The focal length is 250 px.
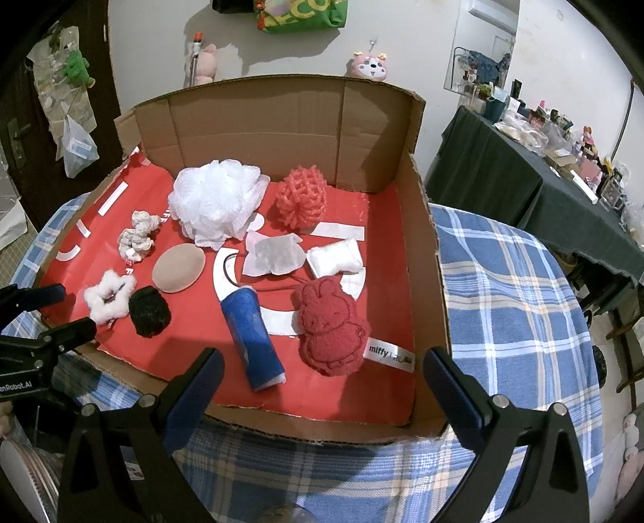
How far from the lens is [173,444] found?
54 mm

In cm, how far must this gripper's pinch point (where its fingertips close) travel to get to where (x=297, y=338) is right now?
5.0

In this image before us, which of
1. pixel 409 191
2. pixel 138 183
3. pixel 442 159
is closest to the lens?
pixel 409 191

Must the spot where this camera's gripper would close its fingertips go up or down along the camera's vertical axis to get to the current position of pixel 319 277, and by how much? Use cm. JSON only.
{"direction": "up", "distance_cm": 3.8}

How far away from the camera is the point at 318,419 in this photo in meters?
0.139

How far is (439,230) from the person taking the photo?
9.82 inches

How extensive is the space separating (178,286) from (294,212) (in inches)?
4.79

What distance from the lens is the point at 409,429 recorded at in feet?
0.400

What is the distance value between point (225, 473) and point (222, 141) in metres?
0.325

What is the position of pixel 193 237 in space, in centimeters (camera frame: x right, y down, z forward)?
(-11.9, -3.8, 20.3)

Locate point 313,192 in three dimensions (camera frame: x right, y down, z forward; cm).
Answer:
(-0.8, -7.4, 20.2)

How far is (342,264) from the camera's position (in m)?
0.199

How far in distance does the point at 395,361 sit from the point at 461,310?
0.340 feet

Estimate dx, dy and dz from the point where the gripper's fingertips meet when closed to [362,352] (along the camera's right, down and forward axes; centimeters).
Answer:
(2.3, 0.8, 1.5)

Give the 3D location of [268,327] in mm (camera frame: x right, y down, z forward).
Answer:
(-40, 36, 179)

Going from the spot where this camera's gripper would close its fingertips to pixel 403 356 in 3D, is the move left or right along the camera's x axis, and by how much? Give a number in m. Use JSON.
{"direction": "right", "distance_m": 0.047}

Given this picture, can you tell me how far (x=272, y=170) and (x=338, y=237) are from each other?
0.124 m

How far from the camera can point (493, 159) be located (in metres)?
0.585

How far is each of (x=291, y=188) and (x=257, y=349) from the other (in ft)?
0.433

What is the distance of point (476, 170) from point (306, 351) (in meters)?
0.898

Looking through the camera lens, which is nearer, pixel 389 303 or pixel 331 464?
pixel 331 464

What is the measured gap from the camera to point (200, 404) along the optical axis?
0.077 meters

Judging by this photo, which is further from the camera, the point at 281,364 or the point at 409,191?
the point at 409,191

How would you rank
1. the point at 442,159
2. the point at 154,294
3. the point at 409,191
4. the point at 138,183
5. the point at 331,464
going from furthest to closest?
the point at 442,159, the point at 138,183, the point at 409,191, the point at 154,294, the point at 331,464

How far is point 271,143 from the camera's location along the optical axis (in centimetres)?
24.6

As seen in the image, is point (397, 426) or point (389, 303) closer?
point (397, 426)

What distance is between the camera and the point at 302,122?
0.223 meters
